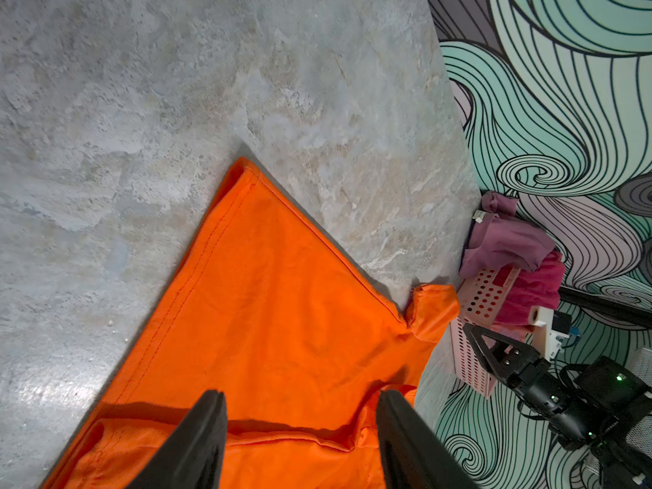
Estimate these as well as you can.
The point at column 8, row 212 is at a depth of 12.2 cm.
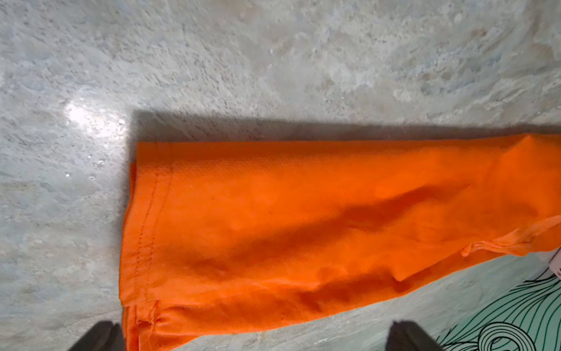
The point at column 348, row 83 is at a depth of 16.9 cm.
